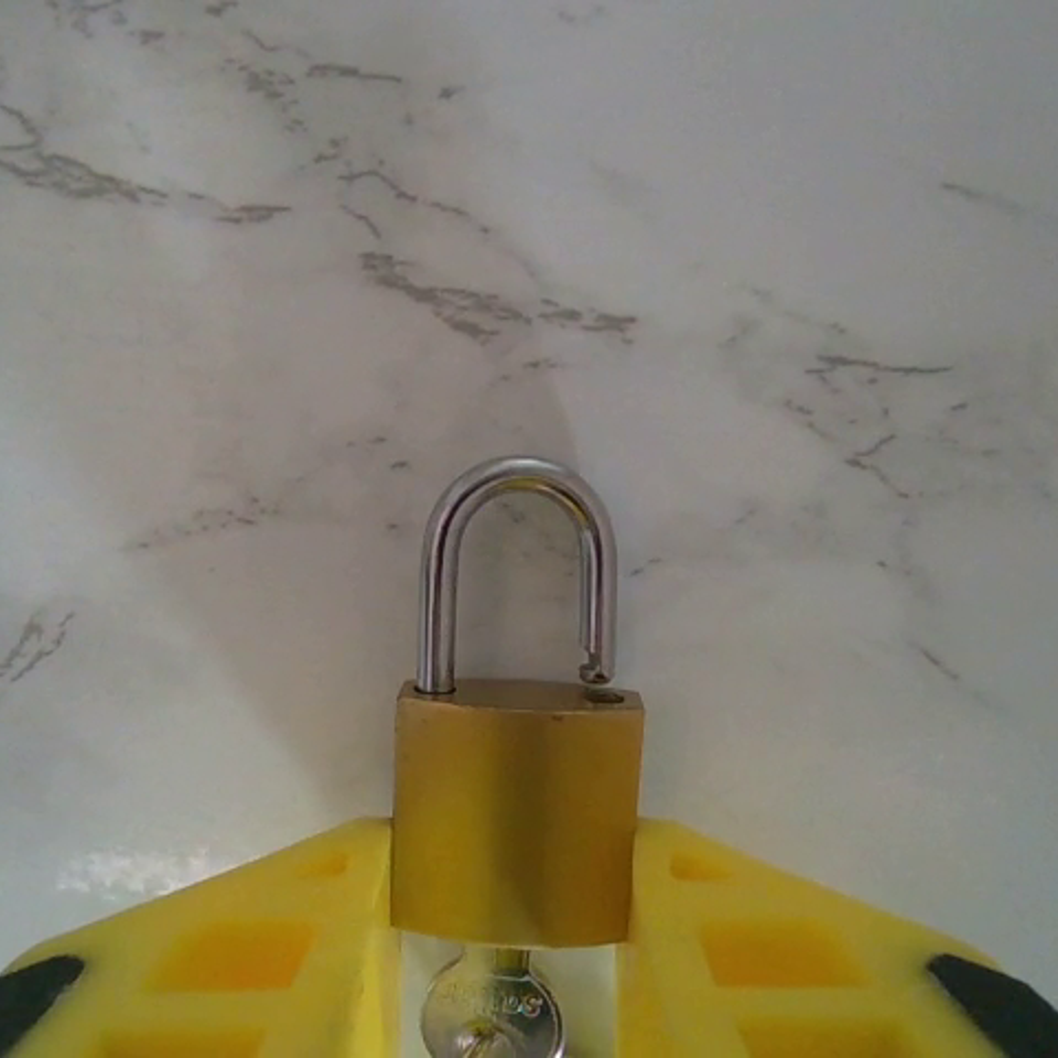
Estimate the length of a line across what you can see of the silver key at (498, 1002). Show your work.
Actual size ≈ 1.4 cm
Edge pixels: (426, 1002), (556, 1002)
Apparent size = 556 − 426 = 130 px
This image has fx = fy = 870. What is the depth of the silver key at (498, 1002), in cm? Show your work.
Distance from the camera = focal length × actual size / apparent size = 870 × 1.4 / 130 = 9.4 cm
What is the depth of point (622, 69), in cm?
8.9
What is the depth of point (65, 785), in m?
0.10
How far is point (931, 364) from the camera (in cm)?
8.9
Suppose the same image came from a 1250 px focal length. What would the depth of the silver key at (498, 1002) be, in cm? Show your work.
Distance from the camera = focal length × actual size / apparent size = 1250 × 1.4 / 130 = 13.5 cm
